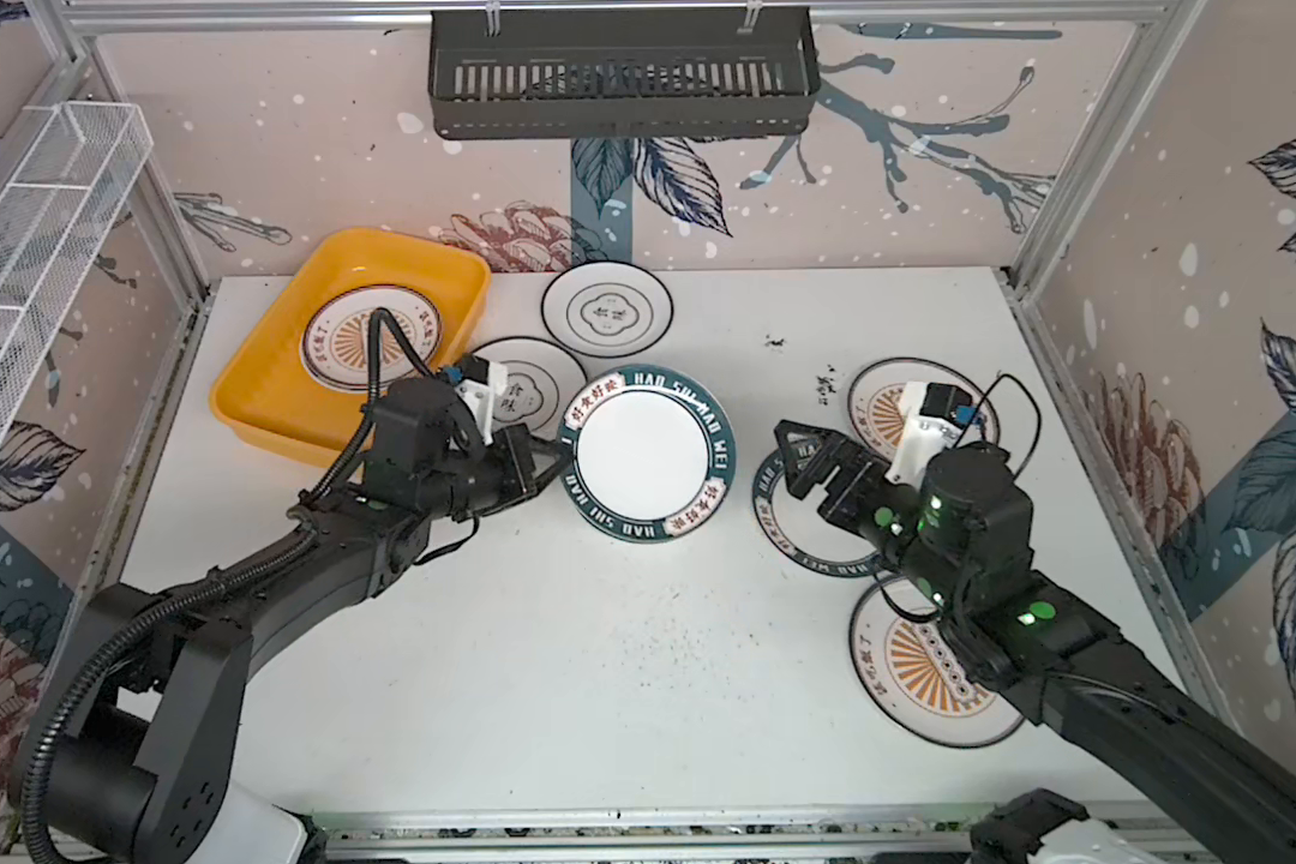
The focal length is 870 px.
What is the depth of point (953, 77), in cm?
104.2
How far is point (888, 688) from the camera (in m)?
0.859
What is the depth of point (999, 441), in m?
1.037
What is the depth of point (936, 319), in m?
1.185
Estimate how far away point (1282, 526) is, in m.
0.817
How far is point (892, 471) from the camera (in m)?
0.705
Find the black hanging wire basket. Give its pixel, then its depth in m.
(751, 72), 0.950 m
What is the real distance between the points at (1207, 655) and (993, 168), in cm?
61.5
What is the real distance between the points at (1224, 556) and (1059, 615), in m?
0.471
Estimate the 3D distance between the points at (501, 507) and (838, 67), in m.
0.656
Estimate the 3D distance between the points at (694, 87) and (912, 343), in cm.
44.3
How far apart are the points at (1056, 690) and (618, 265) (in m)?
0.795
